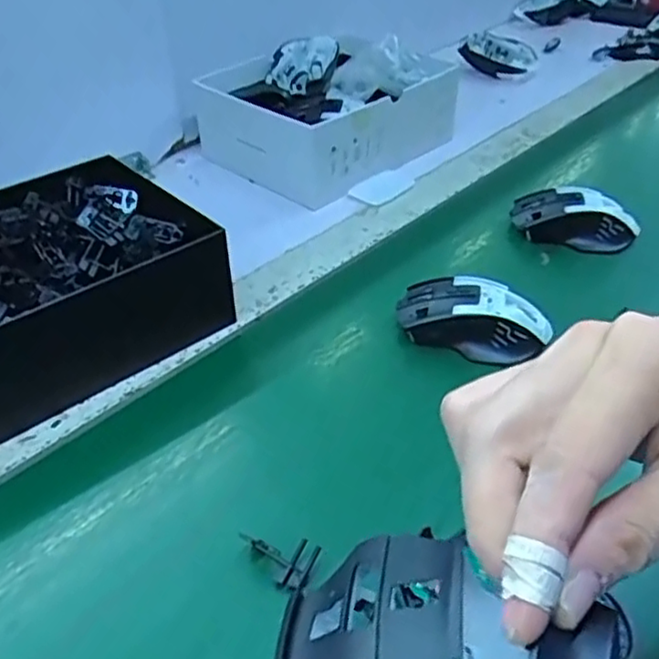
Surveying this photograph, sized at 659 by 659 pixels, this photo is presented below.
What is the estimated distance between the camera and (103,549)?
0.375 meters

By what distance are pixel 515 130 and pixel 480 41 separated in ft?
0.879

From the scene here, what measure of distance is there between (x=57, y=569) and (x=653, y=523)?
0.315m

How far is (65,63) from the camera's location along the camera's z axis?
2.539 ft

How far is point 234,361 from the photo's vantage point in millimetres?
502

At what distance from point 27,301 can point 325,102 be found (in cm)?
39.4

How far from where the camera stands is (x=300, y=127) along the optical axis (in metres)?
0.638

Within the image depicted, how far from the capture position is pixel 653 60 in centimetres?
102.4

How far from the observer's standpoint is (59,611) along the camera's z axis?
347 millimetres

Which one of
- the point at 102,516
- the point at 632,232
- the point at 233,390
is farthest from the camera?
the point at 632,232

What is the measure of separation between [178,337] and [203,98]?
35.7 cm

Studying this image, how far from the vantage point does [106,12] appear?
731 mm

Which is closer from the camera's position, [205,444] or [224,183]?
[205,444]

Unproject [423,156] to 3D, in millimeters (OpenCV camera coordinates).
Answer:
(104, -193, 740)

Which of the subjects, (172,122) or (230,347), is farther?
(172,122)

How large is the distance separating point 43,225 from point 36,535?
23.8 cm

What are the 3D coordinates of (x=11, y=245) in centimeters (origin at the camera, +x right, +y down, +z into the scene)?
(-23.5, -6.2, 48.9)

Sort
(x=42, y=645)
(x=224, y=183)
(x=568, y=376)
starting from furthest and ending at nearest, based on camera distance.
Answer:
(x=224, y=183) → (x=42, y=645) → (x=568, y=376)

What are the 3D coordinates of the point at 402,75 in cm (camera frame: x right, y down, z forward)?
(8.6, -29.9, 77.9)

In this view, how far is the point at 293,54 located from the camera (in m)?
0.811

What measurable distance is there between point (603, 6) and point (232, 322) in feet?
3.501

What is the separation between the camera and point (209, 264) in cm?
50.0

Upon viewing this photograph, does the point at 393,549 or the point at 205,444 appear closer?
the point at 393,549
